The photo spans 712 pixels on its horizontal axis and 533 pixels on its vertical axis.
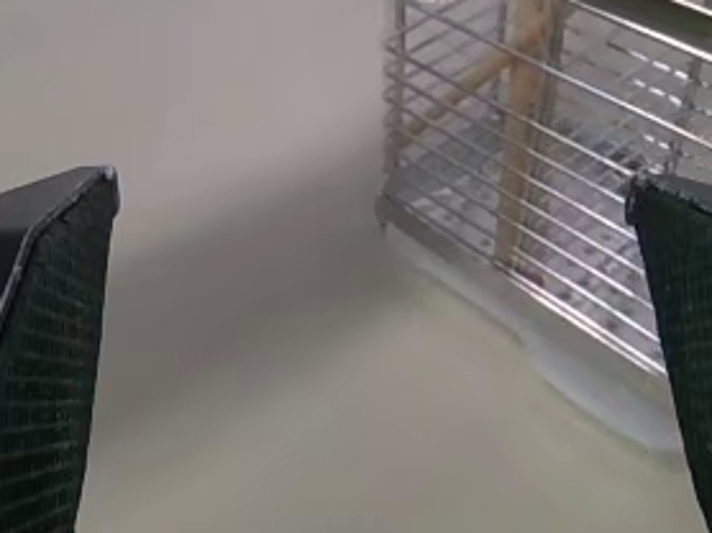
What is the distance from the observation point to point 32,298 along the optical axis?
2.82 inches

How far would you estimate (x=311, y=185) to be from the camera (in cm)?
40.6

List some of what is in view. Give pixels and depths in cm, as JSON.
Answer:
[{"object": "basket", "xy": [646, 21], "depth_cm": 23.7}]

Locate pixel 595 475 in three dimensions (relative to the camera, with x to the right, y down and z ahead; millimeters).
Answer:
(68, 59, 314)

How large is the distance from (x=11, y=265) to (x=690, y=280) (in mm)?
59

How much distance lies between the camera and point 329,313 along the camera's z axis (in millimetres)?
358

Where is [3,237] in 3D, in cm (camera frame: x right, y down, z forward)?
(-2.7, -0.2, 7.5)

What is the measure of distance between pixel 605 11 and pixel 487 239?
0.125m

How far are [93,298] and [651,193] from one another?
53mm

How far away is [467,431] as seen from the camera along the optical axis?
32.4 centimetres

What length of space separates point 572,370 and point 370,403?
0.211 ft

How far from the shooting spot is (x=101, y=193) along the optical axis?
0.310 feet

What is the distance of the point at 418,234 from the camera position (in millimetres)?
368

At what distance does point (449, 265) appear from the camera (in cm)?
36.2

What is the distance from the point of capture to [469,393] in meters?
0.335
